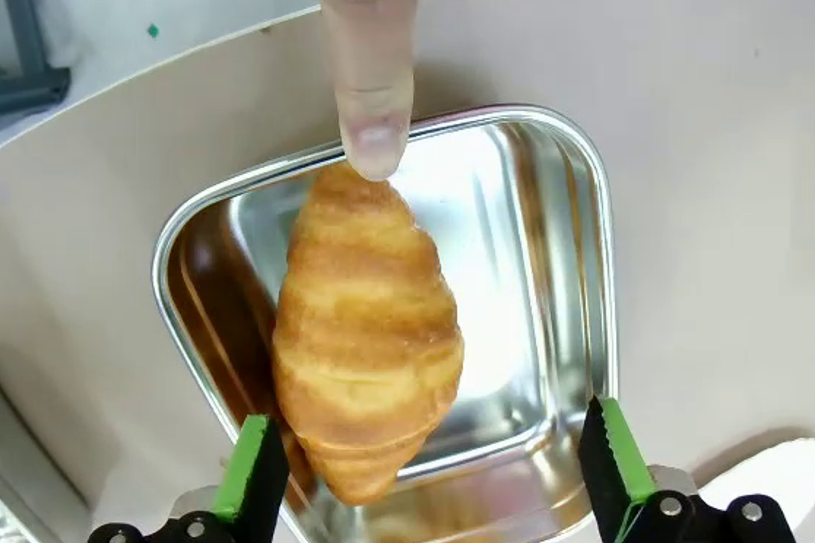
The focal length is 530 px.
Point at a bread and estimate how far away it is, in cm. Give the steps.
Pixel: (368, 345)
Edge pixels: (273, 334), (460, 334)
Size in pixels = 460 - 273 = 187 px
Real size ~ 6.3 cm
Depth = focal length * real size / size in pixels = 530 * 6.3 / 187 = 17.9 cm
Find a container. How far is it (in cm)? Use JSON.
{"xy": [504, 184], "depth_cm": 18.5}
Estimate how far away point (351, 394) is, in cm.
16.8
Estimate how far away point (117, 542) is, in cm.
8.7
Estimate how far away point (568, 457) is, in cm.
22.3
